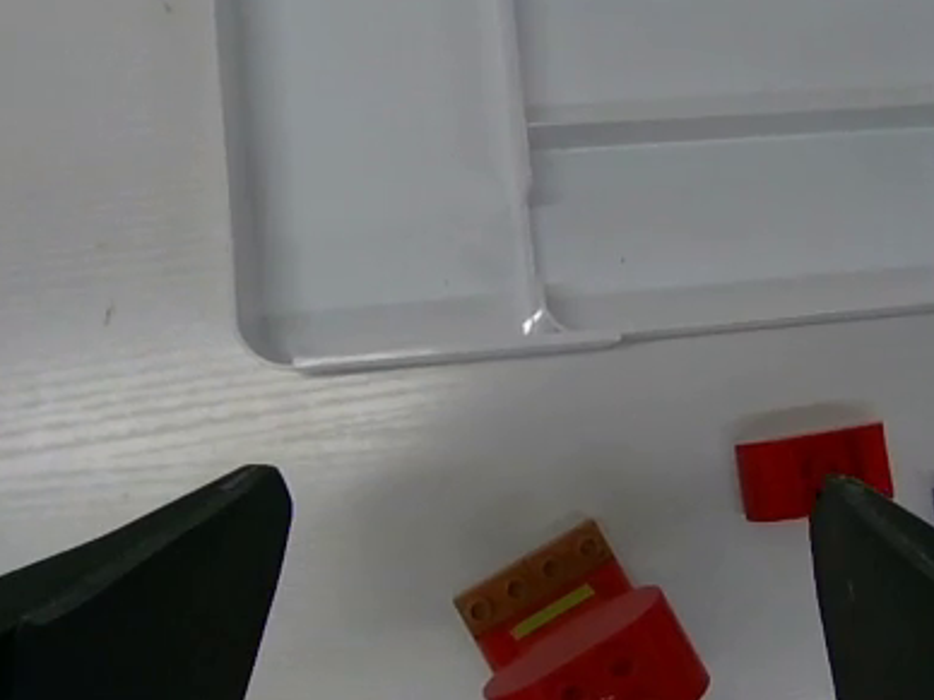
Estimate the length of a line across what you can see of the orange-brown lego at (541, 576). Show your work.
Physical size ≈ 6.2 cm
Edge pixels: (466, 620), (606, 539)
Size in the image = sqrt((606 - 466)^2 + (620 - 539)^2) = 162 px
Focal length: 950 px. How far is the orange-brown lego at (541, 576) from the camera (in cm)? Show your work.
Distance from the camera = focal length * physical size / size in the image = 950 * 6.2 / 162 = 36.4 cm
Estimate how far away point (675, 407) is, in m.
0.39
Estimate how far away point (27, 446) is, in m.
0.35
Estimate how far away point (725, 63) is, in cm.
39.1
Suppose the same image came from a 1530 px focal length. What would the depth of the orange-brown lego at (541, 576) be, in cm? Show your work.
Distance from the camera = focal length * physical size / size in the image = 1530 * 6.2 / 162 = 58.6 cm
